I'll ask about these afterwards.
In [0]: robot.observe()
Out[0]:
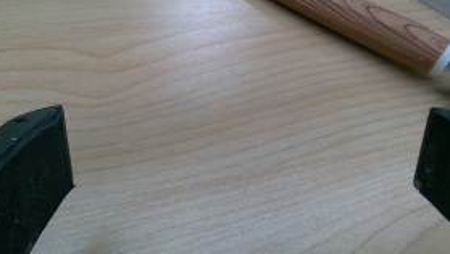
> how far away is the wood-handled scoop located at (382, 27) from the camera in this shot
6.5 in
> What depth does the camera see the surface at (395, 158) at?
5.6 in
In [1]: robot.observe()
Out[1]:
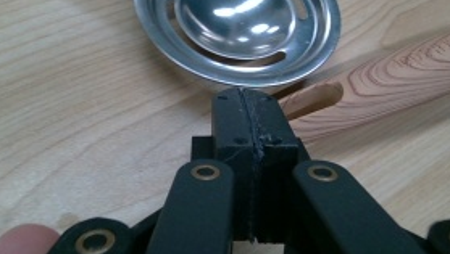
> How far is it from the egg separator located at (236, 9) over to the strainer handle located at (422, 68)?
2.5 in
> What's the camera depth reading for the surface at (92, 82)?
4.4 in
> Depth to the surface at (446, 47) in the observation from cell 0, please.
6.2 in
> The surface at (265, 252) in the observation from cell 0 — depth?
4.5 in
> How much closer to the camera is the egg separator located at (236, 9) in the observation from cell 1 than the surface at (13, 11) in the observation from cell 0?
1.9 in
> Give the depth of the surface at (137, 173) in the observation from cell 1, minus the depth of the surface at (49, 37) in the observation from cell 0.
-2.4 in
